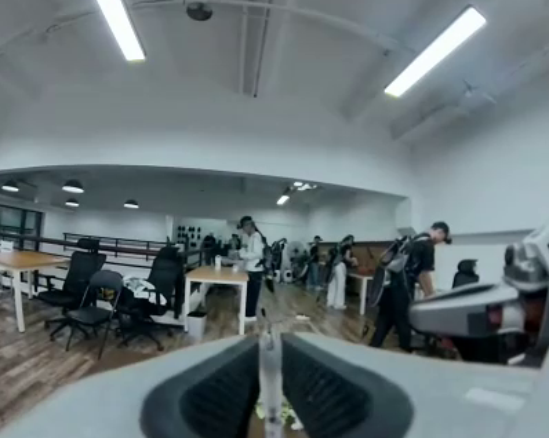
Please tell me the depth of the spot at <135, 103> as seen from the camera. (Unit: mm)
around 2531 millimetres

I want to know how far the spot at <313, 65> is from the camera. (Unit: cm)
around 236.2 centimetres

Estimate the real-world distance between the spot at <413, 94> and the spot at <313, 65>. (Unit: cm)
around 144.3 centimetres

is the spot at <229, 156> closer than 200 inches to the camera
yes

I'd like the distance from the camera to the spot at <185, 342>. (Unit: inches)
around 75.6 inches

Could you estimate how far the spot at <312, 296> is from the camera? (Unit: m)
around 4.636 metres

